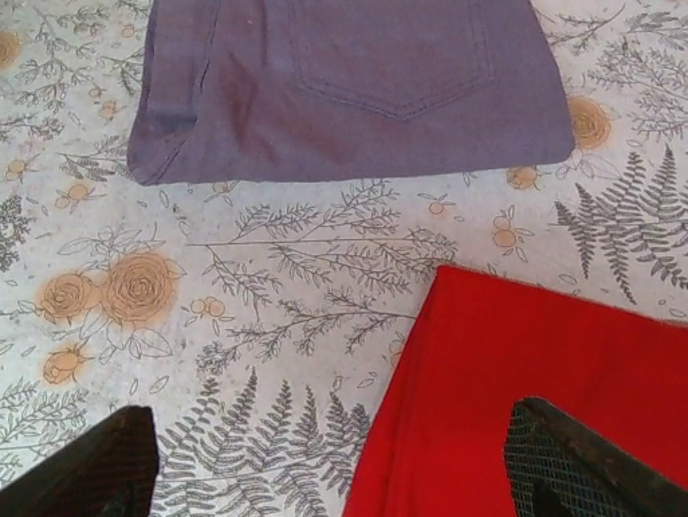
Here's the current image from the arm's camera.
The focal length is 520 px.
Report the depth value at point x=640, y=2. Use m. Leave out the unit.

0.377

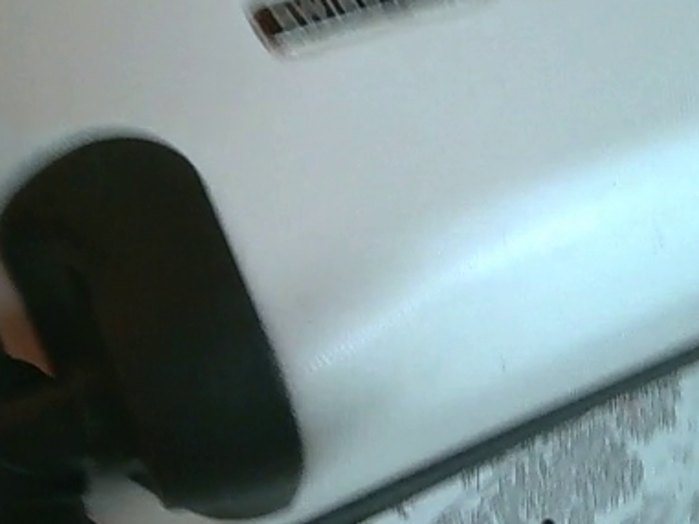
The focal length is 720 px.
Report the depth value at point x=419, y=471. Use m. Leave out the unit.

0.203

